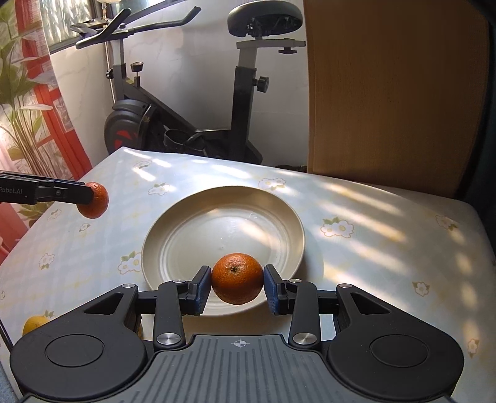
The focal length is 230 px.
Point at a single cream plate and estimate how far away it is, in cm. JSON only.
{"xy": [174, 223], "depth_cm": 32.1}
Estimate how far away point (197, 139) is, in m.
0.696
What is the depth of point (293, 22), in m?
0.446
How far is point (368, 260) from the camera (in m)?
0.244
